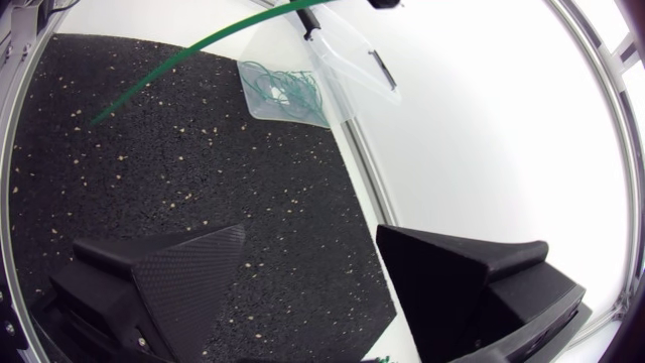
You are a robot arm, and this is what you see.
How far is pixel (310,162) to pixel (160,145) (centimetres)? Tell me briefly. Just about 26.5 cm.
How far is pixel (303,328) to pixel (310,27) (centimetres)? Tell me briefly. Just about 38.6 cm.
How far is pixel (292,111) to pixel (468,9) (centimetres)? Tell me briefly. Just about 54.9 cm.
How far is pixel (310,162) from where the picture was taken (centimetres)? Tell me briefly. Depth: 42.4 cm.
I'm trying to tell which is farther from the camera, pixel (468,9) or pixel (160,145). Tell me briefly. pixel (468,9)
